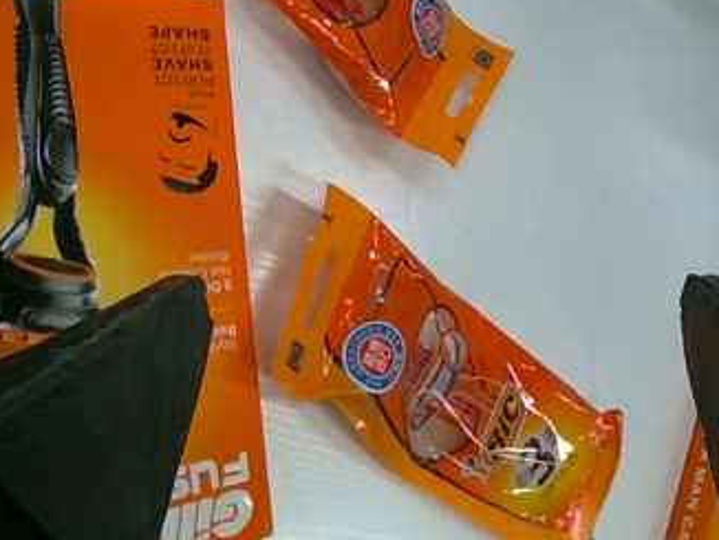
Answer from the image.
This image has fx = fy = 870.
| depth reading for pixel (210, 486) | 279 millimetres |
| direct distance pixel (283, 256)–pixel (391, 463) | 87 millimetres |
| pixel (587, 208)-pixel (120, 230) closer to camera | pixel (120, 230) |
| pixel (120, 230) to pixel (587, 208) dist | 216 millimetres |
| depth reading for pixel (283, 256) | 319 millimetres |
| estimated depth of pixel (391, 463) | 328 millimetres |
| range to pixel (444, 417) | 334 millimetres |
